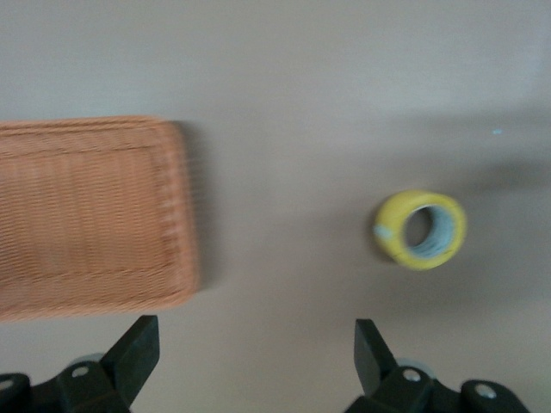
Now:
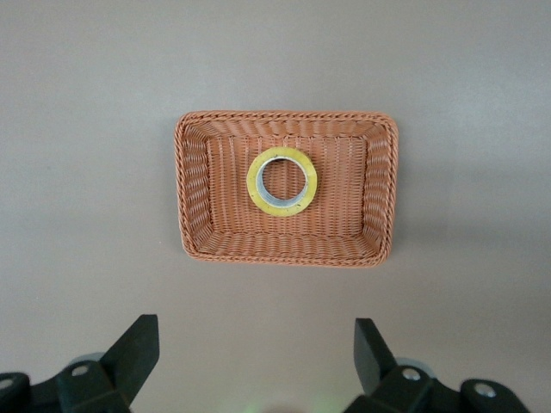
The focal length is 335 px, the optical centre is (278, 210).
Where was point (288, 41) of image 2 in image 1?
[35, 27]
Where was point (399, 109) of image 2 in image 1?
[195, 108]
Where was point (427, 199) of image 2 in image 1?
[246, 212]
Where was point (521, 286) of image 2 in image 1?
[366, 299]
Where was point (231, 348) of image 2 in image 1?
out of view
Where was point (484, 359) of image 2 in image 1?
[340, 383]
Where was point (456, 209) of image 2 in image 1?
[282, 221]
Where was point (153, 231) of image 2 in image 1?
out of view
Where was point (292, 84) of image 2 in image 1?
[52, 84]
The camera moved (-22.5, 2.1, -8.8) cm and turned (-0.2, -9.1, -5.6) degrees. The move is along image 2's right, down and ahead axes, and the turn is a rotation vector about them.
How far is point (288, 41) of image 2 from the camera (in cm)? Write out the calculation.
Match in image 1: (35, 27)
Lens distortion: small
Corrected for the turn = (35, 27) rotated by (0.2, 9.1, 5.6) degrees = (125, 23)
Shift in x = 125 − 288 = -163 px
Pixels from centre = 125 − 278 = -153 px
Depth = (focal length × move right − pixels from centre × move ahead) / shift = (335 × (-22.5) − (-153) × (-8.8)) / (-163) = (-7537.5 − 1346.4) / (-163) = -8883.9 / (-163) = 54.5 cm
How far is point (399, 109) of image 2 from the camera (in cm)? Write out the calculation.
Match in image 1: (195, 108)
Lens distortion: small
Corrected for the turn = (195, 108) rotated by (0.2, 9.1, 5.6) degrees = (260, 104)
Shift in x = 260 − 399 = -139 px
Pixels from centre = 260 − 278 = -18 px
Depth = (focal length × move right − pixels from centre × move ahead) / shift = (335 × (-22.5) − (-18) × (-8.8)) / (-139) = (-7537.5 − 158.4) / (-139) = -7695.9 / (-139) = 55.4 cm
